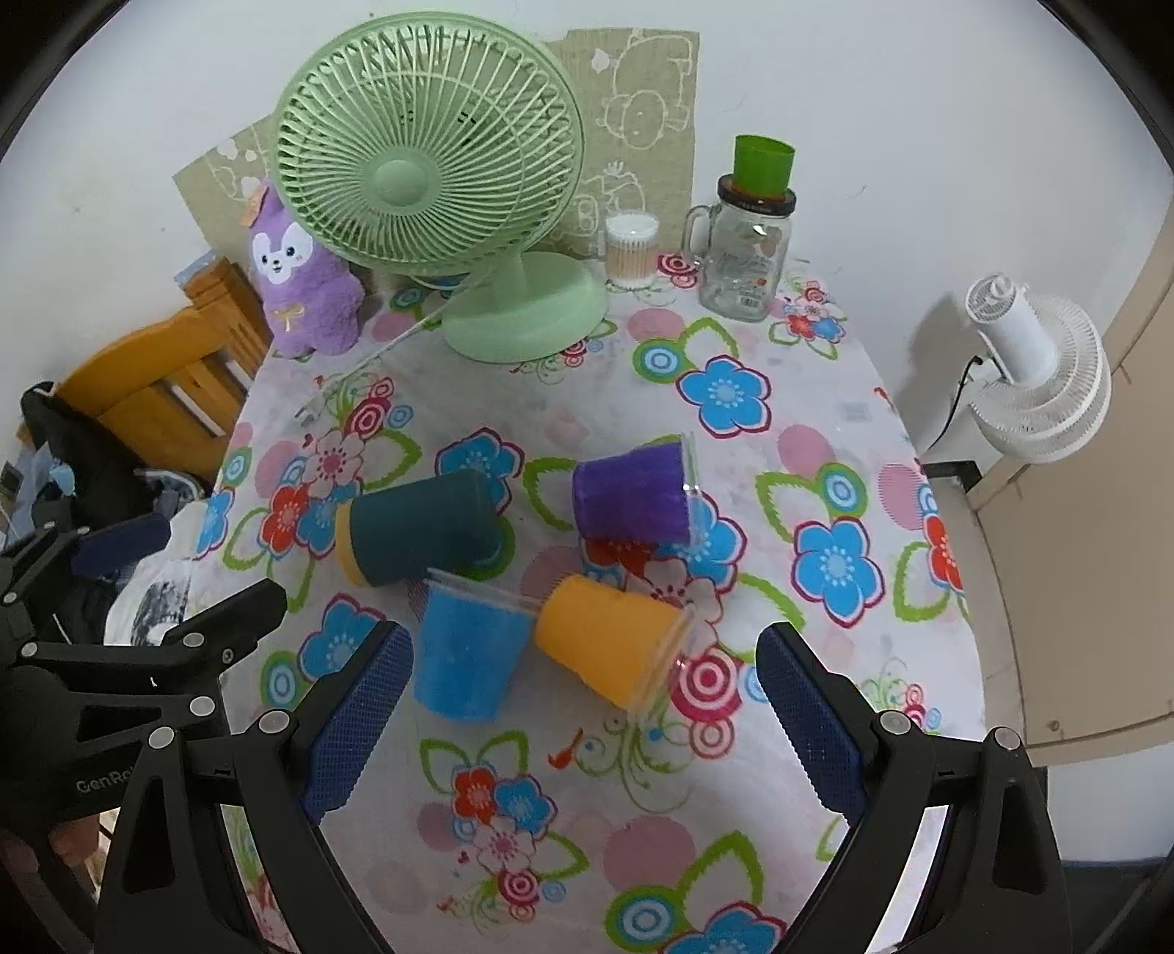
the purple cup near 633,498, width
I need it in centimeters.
7.7 cm
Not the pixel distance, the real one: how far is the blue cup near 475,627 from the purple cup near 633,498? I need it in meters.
0.121 m
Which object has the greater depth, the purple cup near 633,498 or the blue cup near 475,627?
the purple cup
